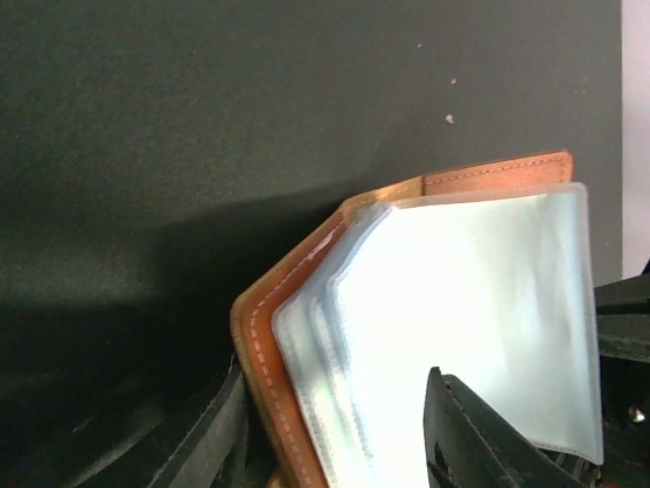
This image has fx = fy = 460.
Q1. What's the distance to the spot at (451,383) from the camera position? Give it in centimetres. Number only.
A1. 8.4

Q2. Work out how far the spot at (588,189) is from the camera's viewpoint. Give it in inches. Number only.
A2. 16.8

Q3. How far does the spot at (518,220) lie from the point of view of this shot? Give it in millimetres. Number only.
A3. 122

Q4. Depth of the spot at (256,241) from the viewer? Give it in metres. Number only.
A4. 0.121

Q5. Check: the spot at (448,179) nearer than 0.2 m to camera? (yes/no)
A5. yes

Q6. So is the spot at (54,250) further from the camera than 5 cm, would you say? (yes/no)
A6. yes

